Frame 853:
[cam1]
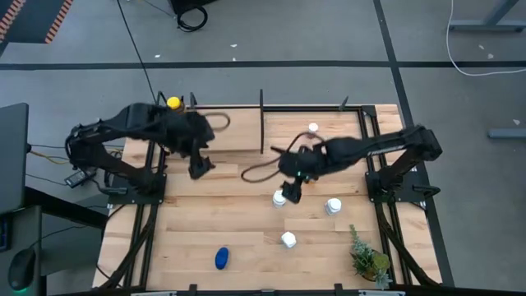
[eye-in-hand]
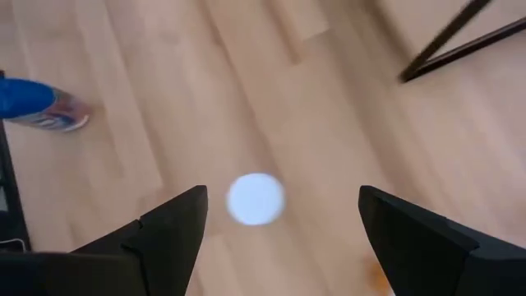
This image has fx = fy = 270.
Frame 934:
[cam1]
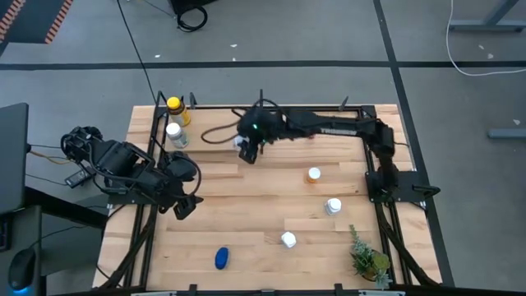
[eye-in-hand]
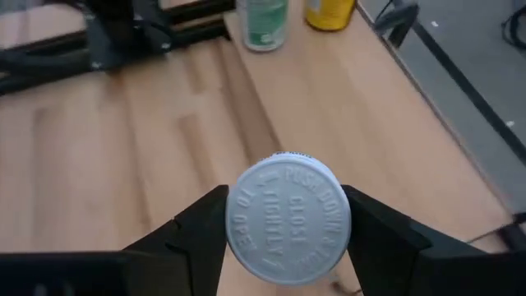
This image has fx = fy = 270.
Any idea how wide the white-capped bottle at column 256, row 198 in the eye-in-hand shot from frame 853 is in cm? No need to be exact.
5 cm
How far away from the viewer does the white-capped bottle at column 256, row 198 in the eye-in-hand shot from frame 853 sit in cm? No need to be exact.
22 cm
